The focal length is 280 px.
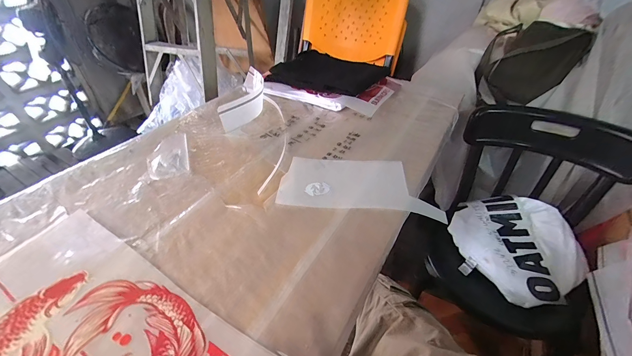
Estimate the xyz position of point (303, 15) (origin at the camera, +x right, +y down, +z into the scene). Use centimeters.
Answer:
(-6.8, -86.1, 149.3)

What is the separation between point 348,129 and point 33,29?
2.123 metres

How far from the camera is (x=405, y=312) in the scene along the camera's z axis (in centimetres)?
56.3

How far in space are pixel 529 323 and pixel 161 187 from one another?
32.98 inches

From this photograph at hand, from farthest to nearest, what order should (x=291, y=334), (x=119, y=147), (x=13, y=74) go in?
1. (x=13, y=74)
2. (x=119, y=147)
3. (x=291, y=334)

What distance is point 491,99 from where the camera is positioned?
2.841ft

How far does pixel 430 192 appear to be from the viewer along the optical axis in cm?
101.0

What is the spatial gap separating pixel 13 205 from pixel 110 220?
0.179 meters

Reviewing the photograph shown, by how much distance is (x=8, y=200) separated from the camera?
0.453 m

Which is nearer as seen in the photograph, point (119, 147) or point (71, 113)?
point (119, 147)

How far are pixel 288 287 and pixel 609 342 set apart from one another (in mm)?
681

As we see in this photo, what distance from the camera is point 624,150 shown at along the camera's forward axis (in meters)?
0.656

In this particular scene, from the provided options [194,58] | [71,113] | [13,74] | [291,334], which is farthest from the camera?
[71,113]

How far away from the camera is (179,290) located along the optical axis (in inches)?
13.30

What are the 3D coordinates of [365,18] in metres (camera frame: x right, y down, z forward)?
(0.224, -0.716, 1.267)

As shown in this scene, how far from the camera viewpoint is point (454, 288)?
0.742m

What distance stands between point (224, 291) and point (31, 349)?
0.193m

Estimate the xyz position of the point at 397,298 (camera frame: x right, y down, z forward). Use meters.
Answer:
(0.176, 0.260, 0.607)

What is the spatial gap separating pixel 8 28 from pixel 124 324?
225.8 centimetres

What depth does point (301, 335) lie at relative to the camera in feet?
0.981

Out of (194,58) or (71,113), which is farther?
(71,113)

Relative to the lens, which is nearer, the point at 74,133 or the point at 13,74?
the point at 13,74

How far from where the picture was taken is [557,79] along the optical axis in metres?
0.797
